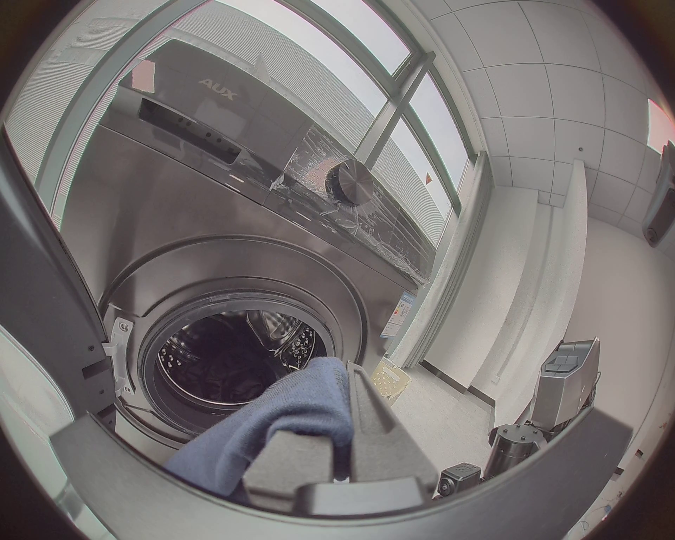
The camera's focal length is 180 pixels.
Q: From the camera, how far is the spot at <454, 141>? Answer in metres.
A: about 1.619 metres
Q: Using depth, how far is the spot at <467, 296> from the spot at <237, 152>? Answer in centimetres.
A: about 263.2 centimetres
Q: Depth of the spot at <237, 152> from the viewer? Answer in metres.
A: about 0.141 metres
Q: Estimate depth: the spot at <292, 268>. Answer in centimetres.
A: about 22.3 centimetres
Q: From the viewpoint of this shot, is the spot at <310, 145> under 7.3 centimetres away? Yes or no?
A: no
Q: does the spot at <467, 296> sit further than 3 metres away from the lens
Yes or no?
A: no
